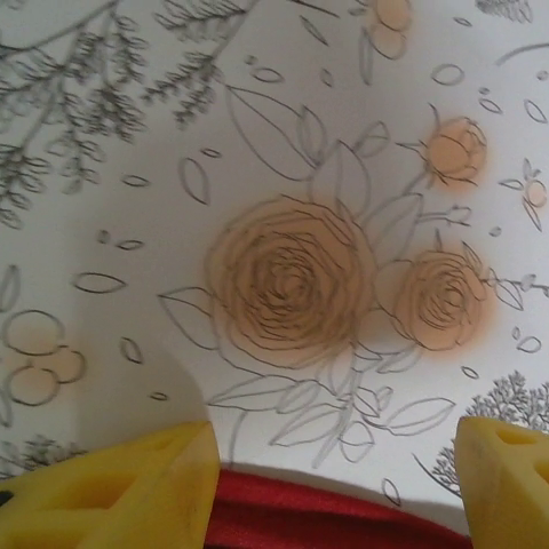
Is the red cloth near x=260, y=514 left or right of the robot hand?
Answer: left
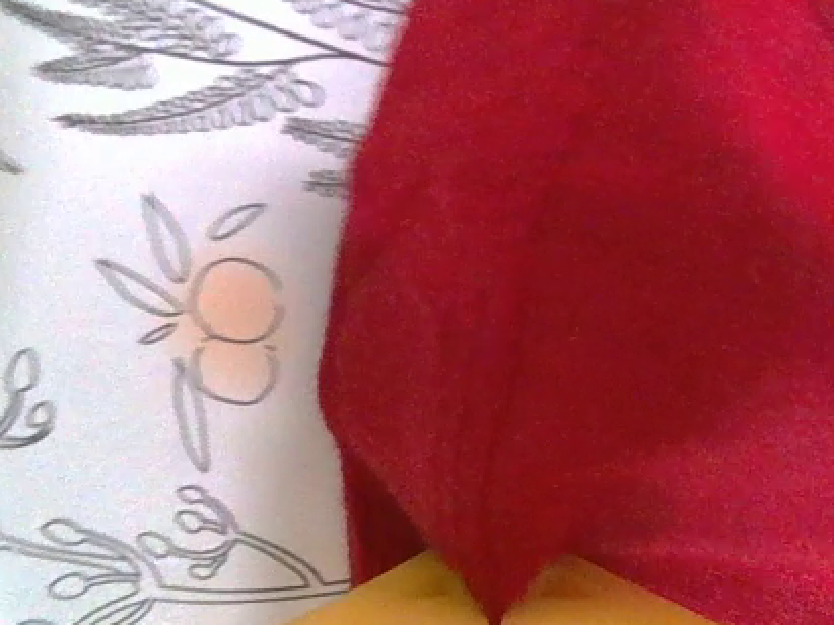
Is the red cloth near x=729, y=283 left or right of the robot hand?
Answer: right
